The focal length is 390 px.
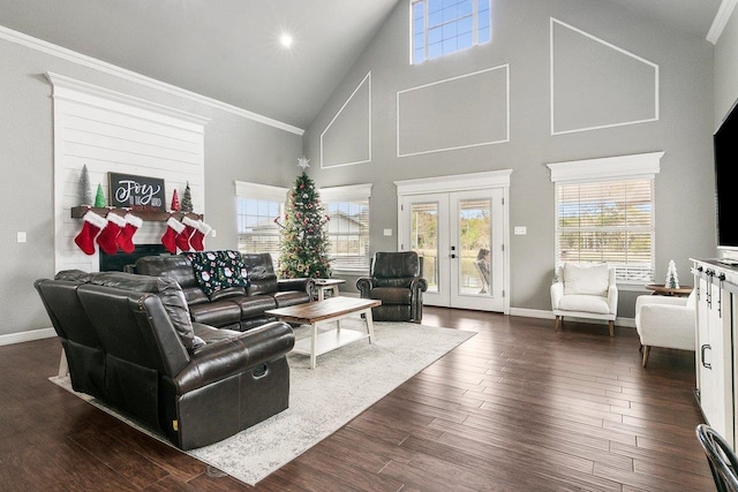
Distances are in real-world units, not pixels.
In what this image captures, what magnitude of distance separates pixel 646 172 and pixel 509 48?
2.81m

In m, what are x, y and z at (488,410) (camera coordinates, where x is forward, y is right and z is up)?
(2.76, 0.86, -1.18)

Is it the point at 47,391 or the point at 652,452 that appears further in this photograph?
the point at 47,391

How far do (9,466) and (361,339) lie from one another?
121 inches

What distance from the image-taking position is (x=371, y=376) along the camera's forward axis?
3.45 m

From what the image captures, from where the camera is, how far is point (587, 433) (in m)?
2.44

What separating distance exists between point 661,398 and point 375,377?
2.24m

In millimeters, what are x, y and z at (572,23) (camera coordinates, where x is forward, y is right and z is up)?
(5621, 2968, 3245)

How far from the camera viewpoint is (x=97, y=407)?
2.84 meters

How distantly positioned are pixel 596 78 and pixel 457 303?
398cm

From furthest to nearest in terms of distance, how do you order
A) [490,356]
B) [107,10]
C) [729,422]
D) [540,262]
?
[540,262], [107,10], [490,356], [729,422]

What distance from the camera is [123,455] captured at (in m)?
2.20

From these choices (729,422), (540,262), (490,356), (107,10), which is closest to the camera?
(729,422)

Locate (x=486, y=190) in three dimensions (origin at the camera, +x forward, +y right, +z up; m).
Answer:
(6.41, 1.95, 0.92)

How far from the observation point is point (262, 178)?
7.78 m

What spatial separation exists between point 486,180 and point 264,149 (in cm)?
440

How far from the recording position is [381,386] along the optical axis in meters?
3.21

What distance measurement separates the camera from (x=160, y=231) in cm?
598

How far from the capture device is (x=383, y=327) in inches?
208

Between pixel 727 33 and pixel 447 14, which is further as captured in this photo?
pixel 447 14

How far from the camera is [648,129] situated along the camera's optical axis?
16.9 ft

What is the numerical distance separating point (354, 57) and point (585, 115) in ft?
14.8

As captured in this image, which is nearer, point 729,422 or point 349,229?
point 729,422
